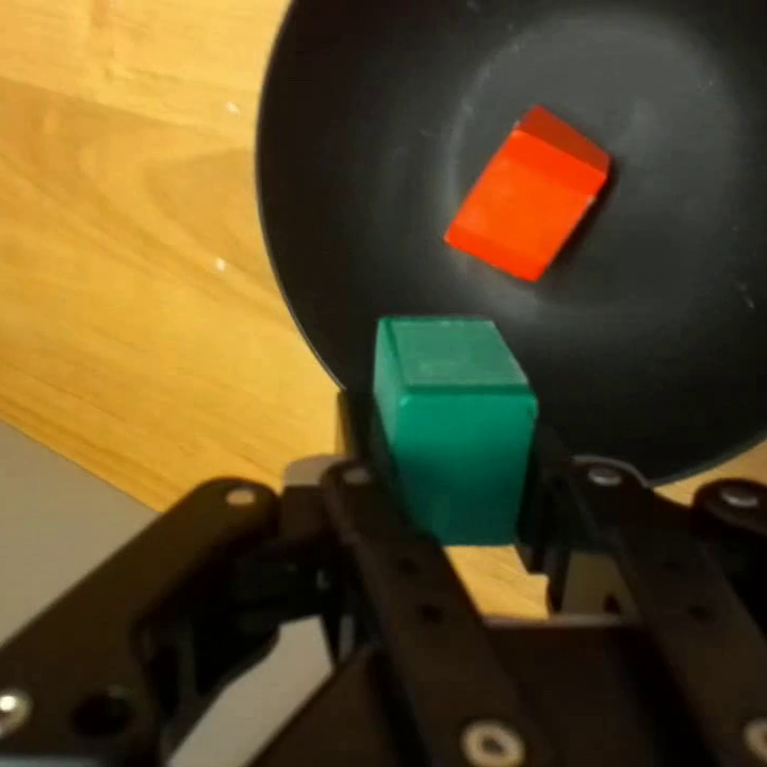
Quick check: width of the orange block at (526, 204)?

4.9 cm.

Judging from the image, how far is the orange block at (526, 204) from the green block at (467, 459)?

13.0 cm.

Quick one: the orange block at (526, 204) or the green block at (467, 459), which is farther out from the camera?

The orange block.

